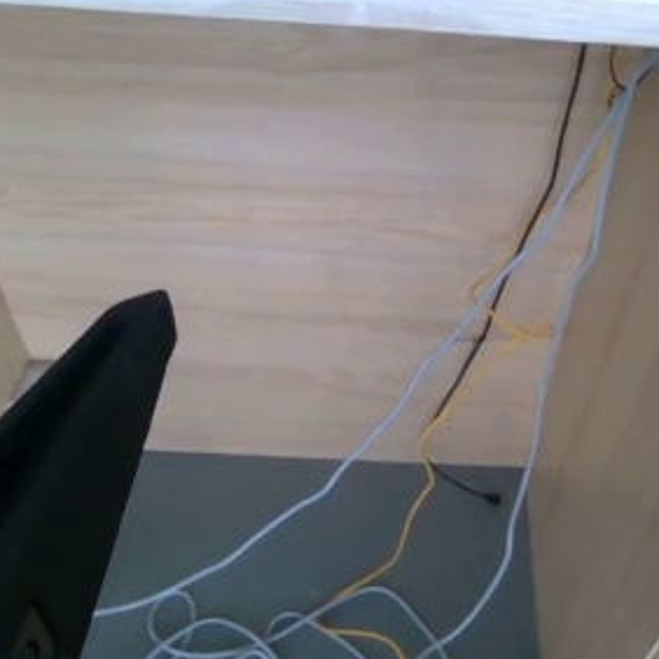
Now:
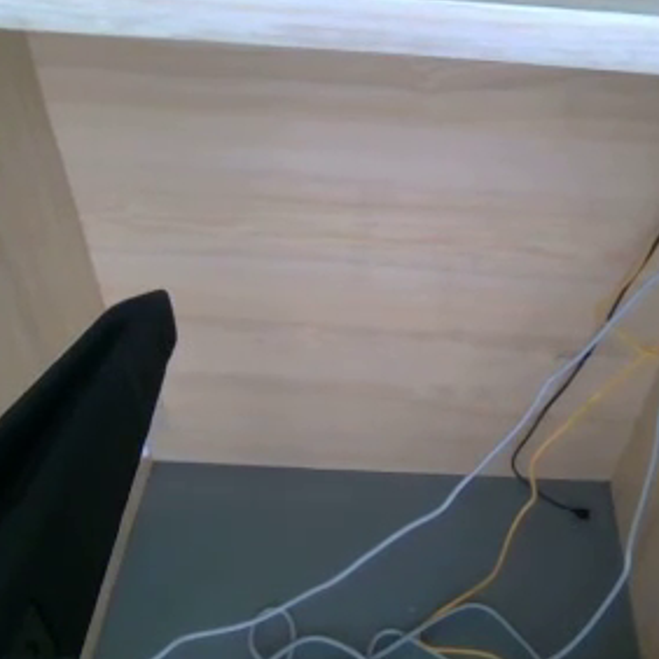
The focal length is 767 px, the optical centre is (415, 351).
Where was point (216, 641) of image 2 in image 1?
[115, 620]
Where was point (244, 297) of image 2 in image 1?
[135, 280]
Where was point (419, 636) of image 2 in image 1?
[317, 619]
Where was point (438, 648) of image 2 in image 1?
[334, 630]
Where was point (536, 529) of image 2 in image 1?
[435, 513]
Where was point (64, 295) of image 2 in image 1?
out of view
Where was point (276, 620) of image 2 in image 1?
[176, 601]
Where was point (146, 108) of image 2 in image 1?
[13, 90]
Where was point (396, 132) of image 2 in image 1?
[259, 113]
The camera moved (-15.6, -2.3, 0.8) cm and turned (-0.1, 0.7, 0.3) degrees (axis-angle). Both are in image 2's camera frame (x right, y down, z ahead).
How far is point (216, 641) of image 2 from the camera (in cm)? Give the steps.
In image 1: (115, 620)
Lens distortion: small
Corrected for the turn = (115, 620) rotated by (0.1, -0.7, -0.3) degrees = (106, 621)
Parallax in x = 106 - 216 = -110 px
Pixels from centre = 106 - 415 = -309 px
Depth = (focal length * move right - pixels from centre * move ahead) / parallax = (767 * (-15.6) - (-309) * 0.8) / (-110) = (-11965.2 - (-247.2)) / (-110) = -11718 / (-110) = 106.5 cm
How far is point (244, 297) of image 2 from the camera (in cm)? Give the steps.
In image 1: (135, 280)
Lens distortion: small
Corrected for the turn = (135, 280) rotated by (0.1, -0.7, -0.3) degrees = (124, 280)
Parallax in x = 124 - 244 = -120 px
Pixels from centre = 124 - 415 = -291 px
Depth = (focal length * move right - pixels from centre * move ahead) / parallax = (767 * (-15.6) - (-291) * 0.8) / (-120) = (-11965.2 - (-232.8)) / (-120) = -11732.4 / (-120) = 97.8 cm
